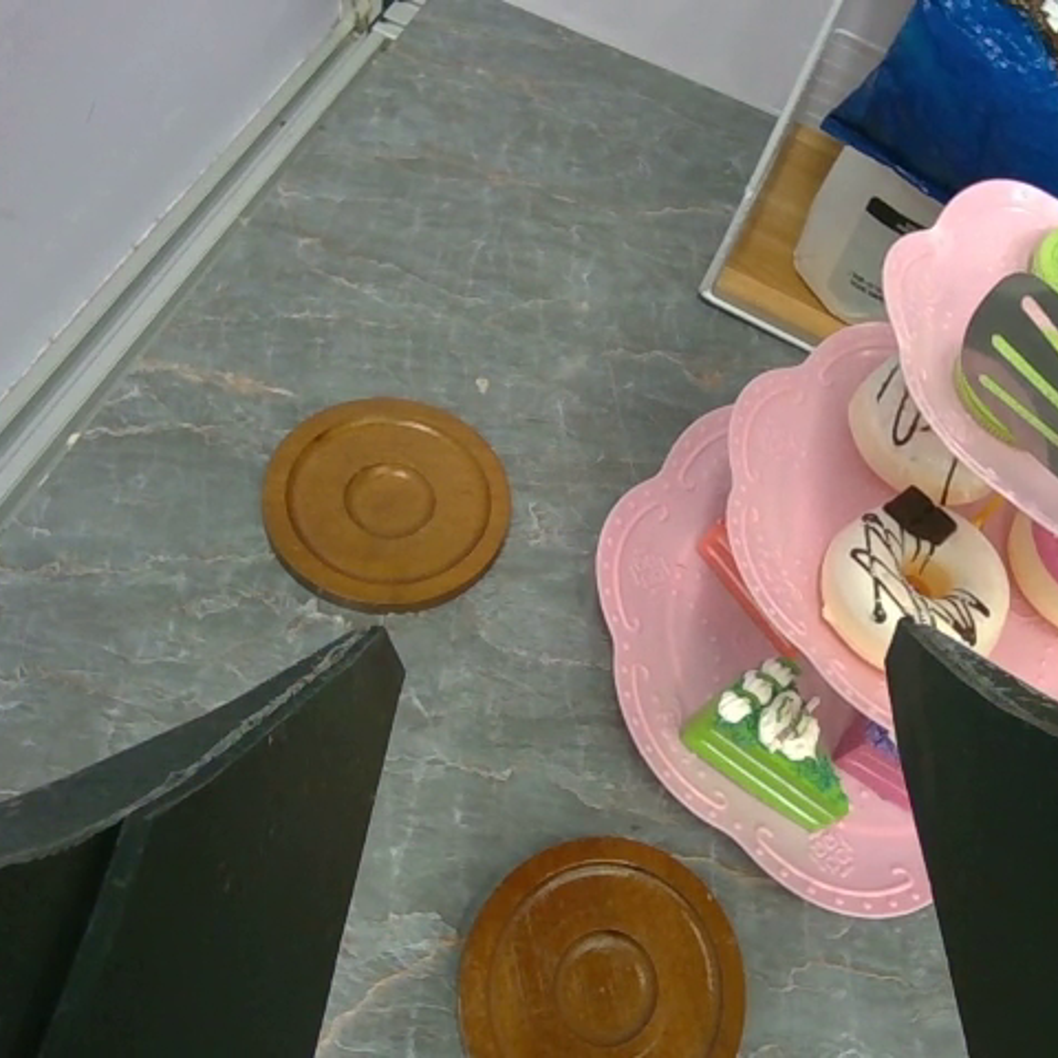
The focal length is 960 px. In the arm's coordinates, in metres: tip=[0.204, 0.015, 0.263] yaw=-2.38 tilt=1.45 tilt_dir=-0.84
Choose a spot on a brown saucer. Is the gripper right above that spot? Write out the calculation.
Brown saucer: pixel (386, 479)
Where the gripper would land: (468, 928)
Error right in the image ≈ -0.057 m
Error up in the image ≈ 0.192 m
Image right, in the arm's axes = (cos(yaw), sin(yaw)) = (cos(-2.38), sin(-2.38)) = (-0.724, -0.690)
Image up, in the arm's axes = (-sin(yaw), cos(yaw)) = (0.690, -0.724)
Move = error right × image right + error up × image up = -0.057 × (-0.724, -0.690) + 0.192 × (0.690, -0.724) = (0.174, -0.100) m
Goal = tip + move = (0.204, 0.015) + (0.174, -0.100) = (0.378, -0.085) m
Distance to move = √(0.174² + (-0.100)²) = 0.201 m
Lined up (within 0.02 m)? 0.201 ≥ 0.02, so no
